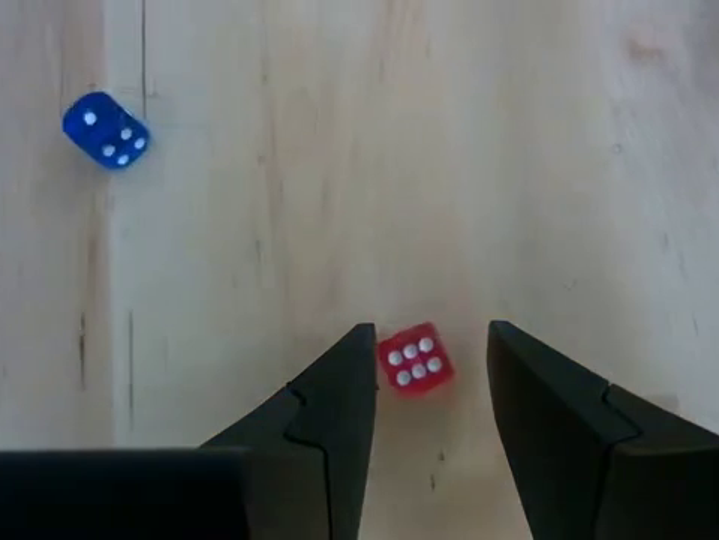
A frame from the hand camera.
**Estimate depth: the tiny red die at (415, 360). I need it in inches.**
4.5 inches

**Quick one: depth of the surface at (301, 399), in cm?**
7.1 centimeters

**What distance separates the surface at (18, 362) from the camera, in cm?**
13.1 centimeters

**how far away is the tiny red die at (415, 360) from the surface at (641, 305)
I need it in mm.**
57 millimeters

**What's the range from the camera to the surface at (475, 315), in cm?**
11.9 centimeters

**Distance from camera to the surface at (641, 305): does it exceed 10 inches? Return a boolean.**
false

